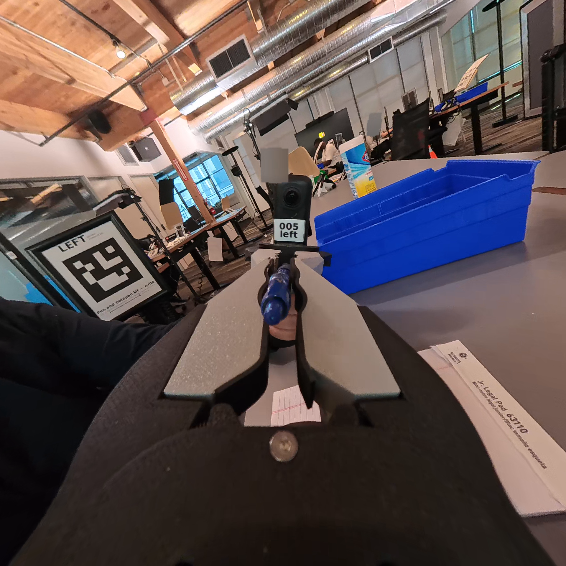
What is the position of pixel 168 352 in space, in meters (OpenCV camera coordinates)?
(-0.036, 0.022, 0.075)

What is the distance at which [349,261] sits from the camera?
0.360m

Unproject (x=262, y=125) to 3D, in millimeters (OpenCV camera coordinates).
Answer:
(-132, -1032, 1555)

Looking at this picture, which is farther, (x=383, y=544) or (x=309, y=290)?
(x=309, y=290)

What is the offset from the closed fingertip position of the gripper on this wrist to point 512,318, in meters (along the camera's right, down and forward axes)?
(0.228, 0.049, 0.083)

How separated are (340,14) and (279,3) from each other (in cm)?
95.0

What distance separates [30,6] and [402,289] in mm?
4442

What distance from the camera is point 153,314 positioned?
1.958 m

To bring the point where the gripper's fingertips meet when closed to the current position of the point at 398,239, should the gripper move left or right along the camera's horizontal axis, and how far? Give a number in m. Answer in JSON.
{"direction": "right", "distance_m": 0.163}

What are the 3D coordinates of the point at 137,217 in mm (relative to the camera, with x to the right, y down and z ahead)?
(-2948, -1332, 4801)

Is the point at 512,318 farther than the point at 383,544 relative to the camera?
Yes

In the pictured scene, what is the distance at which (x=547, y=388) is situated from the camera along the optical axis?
0.575 ft

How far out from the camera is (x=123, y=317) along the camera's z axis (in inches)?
30.83

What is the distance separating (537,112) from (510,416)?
112.6 centimetres

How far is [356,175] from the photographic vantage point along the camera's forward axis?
0.834 m

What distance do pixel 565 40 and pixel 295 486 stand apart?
3.925 feet

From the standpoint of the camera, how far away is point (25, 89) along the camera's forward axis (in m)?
3.182

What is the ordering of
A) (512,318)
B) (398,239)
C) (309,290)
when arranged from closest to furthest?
(309,290) < (512,318) < (398,239)

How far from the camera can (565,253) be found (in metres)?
0.276

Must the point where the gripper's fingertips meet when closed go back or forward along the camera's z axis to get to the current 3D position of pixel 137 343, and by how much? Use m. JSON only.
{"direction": "forward", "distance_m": 0.269}

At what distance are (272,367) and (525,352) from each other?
0.258 m

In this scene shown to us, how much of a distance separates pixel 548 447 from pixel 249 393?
206 millimetres

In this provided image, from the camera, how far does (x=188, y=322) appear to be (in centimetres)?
8.7

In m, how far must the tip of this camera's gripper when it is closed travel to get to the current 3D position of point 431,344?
0.200

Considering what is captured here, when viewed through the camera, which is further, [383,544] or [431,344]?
[431,344]

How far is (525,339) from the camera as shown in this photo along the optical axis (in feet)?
0.697

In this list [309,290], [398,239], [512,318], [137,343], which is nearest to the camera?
[309,290]
